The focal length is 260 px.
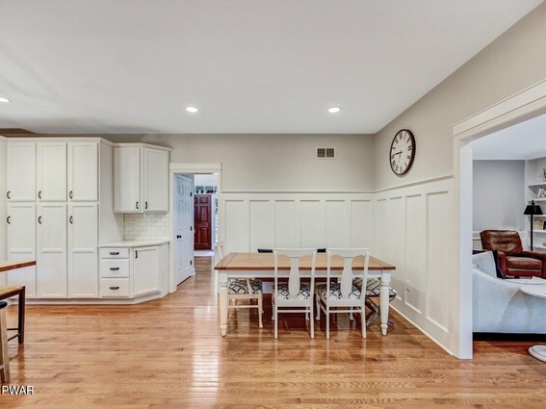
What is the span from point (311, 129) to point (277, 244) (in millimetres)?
1921

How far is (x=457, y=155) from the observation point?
233 cm

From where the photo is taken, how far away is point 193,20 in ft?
5.57

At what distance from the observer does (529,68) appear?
5.60 ft

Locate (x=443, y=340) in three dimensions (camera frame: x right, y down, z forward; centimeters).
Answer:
(163, 130, 253)

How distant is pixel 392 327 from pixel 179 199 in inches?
147

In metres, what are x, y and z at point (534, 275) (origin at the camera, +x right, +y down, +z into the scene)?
(4.36, 1.19, 4.40)

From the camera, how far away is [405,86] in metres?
2.62

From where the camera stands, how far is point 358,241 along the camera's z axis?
14.2 feet

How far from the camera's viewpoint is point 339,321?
124 inches

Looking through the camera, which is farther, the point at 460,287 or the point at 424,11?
the point at 460,287

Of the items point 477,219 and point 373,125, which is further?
point 477,219

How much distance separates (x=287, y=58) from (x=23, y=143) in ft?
12.8

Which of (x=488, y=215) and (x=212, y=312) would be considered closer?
(x=212, y=312)

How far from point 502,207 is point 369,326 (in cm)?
487

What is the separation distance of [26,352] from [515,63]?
4.67 meters

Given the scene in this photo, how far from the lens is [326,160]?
433cm

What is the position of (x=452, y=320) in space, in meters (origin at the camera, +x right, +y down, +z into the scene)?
(1.64, 1.07, 2.41)

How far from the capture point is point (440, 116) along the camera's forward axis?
8.51 ft

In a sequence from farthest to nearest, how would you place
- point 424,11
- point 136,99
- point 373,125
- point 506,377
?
point 373,125, point 136,99, point 506,377, point 424,11

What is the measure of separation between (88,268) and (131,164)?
1616mm

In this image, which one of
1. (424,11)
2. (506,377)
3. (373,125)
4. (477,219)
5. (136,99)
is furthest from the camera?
(477,219)

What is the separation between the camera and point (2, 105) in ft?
9.90
